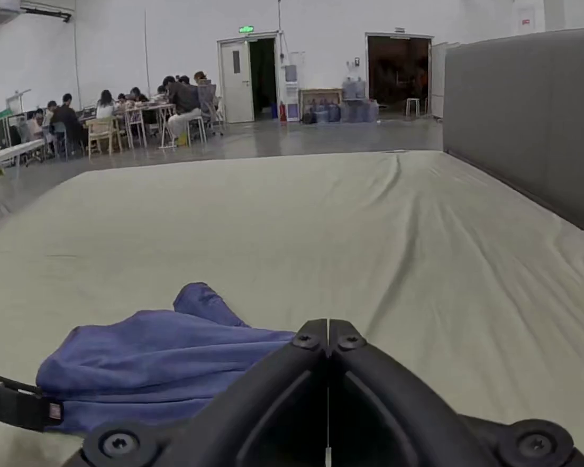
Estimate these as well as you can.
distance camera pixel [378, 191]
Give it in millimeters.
878 millimeters
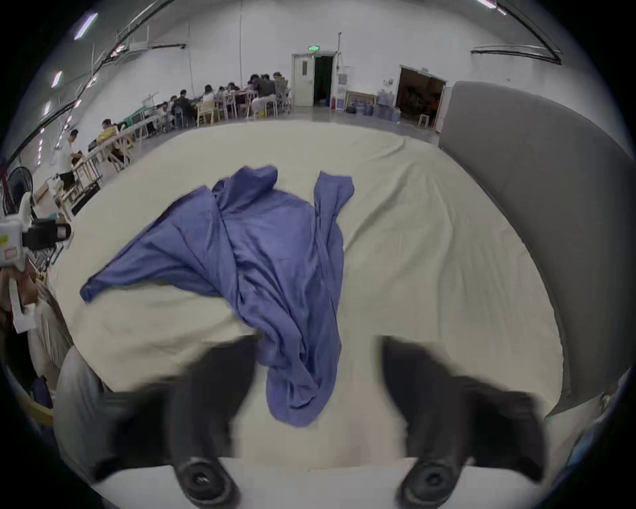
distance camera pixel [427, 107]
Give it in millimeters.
4666 millimeters
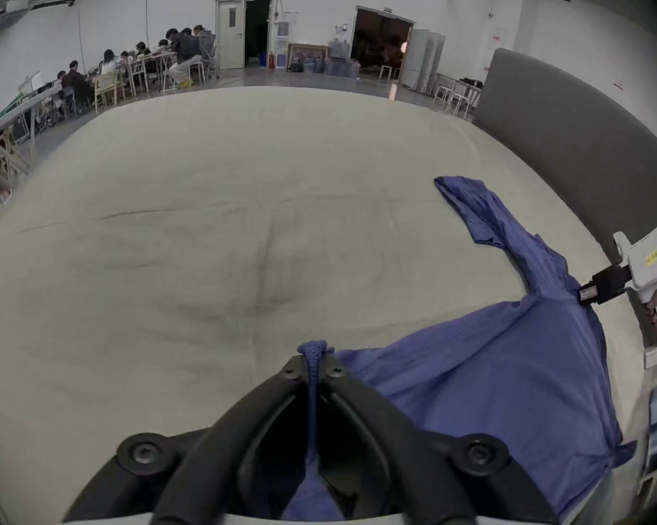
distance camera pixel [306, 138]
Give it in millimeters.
466 millimeters
